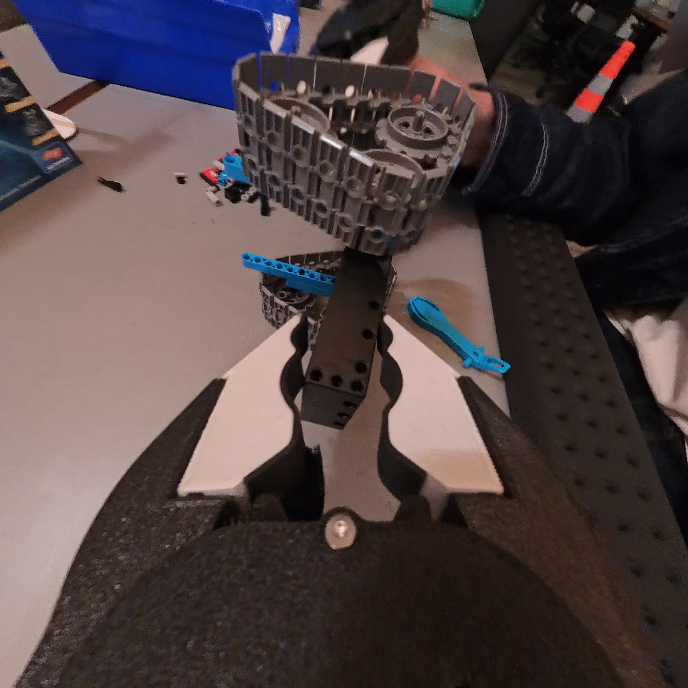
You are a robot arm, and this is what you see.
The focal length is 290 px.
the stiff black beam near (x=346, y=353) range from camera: 0.12 m.
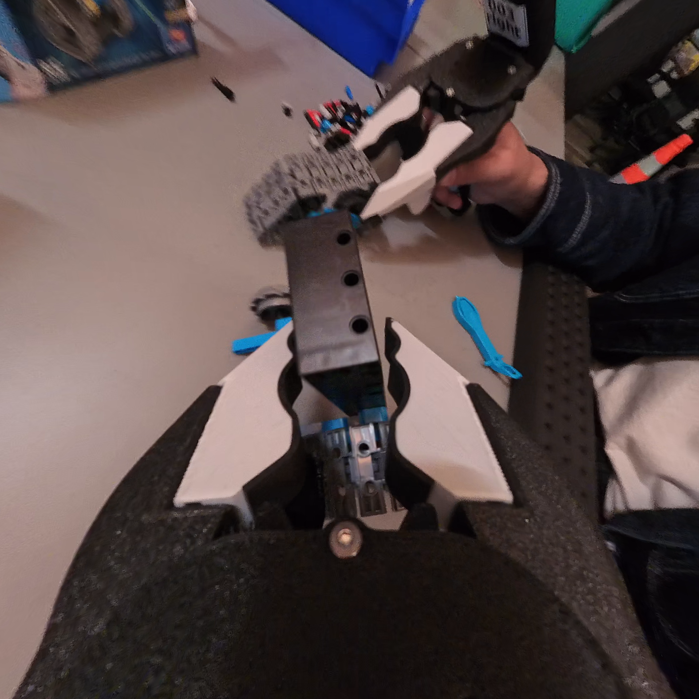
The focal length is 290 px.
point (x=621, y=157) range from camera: 3.12 m.
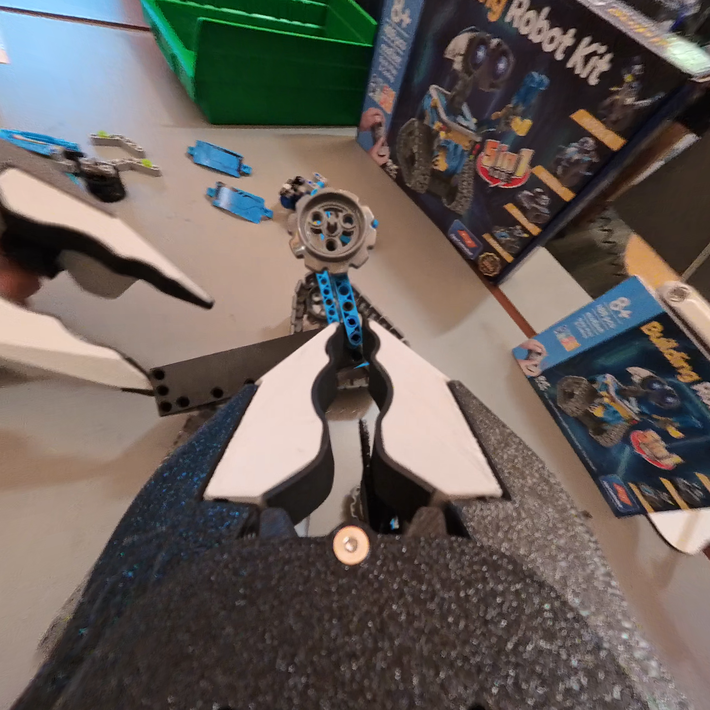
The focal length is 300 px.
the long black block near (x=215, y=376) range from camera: 0.16 m.
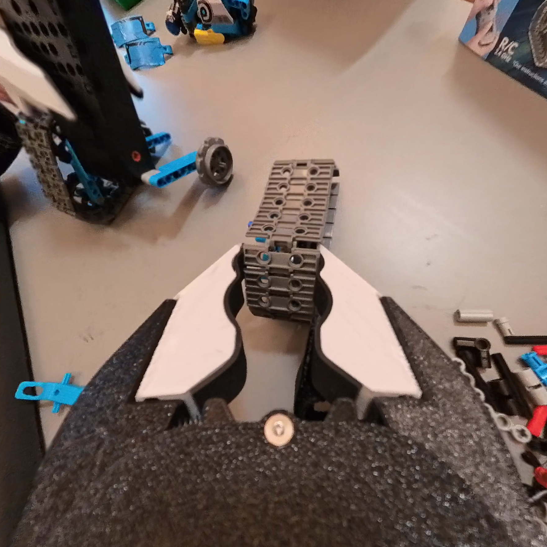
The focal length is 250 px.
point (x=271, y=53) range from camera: 0.27 m.
